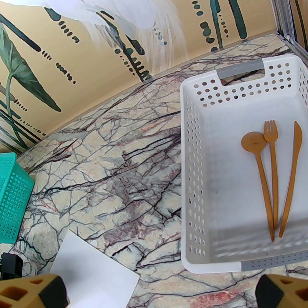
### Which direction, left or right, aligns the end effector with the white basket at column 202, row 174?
Right

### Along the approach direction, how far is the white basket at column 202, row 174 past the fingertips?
24.0 cm

